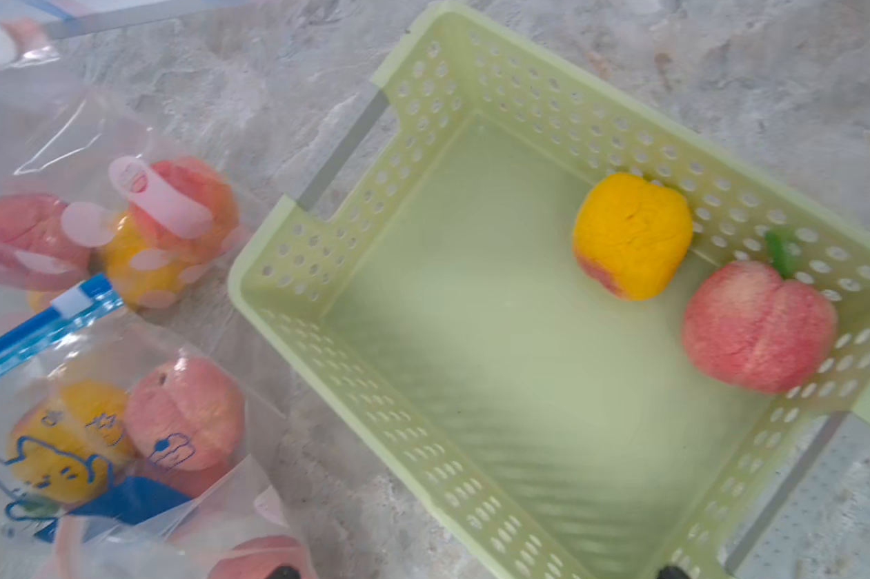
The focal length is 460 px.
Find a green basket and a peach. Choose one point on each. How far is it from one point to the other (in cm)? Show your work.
Green basket: pixel (521, 390), depth ≈ 31.2 cm
Peach: pixel (761, 324), depth ≈ 23.8 cm
Offset in the image plane ≈ 12.4 cm
Depth offset = 31.2 − 23.8 = 7.4 cm
Distance = √(offset in the image plane² + depth offset²) = √(12.4² + 7.4²) = 14.4 cm
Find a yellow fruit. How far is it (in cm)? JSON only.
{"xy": [71, 444], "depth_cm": 24.9}
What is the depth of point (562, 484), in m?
0.29
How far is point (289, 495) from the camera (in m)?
0.33
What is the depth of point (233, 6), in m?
0.45
